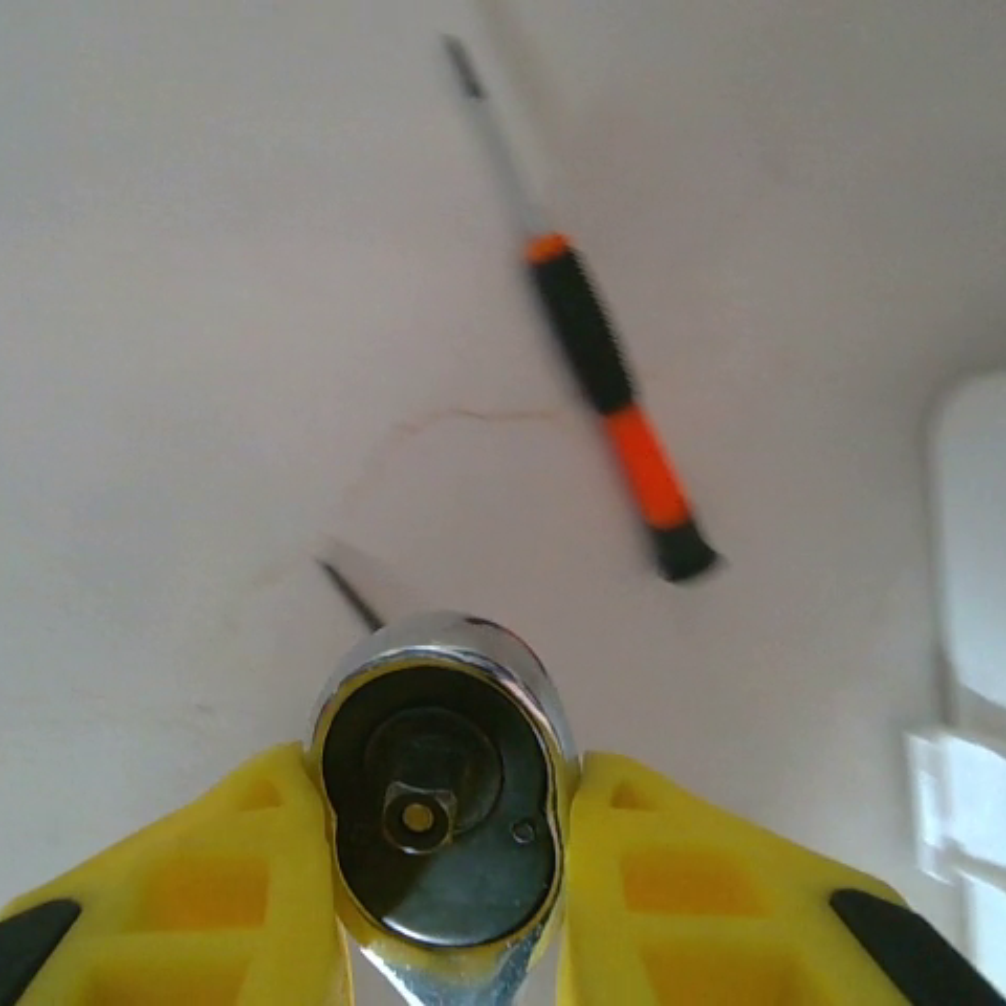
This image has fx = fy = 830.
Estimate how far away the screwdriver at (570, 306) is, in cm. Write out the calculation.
Physical size: about 1.4 cm
Endpoints: (546, 318), (595, 295)
Size in the image = sqrt((595 - 546)^2 + (318 - 295)^2) = 54 px
Distance from the camera = focal length * physical size / size in the image = 830 * 1.4 / 54 = 21.5 cm
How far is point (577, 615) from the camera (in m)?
0.22
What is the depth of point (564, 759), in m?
0.09
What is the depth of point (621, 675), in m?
0.22
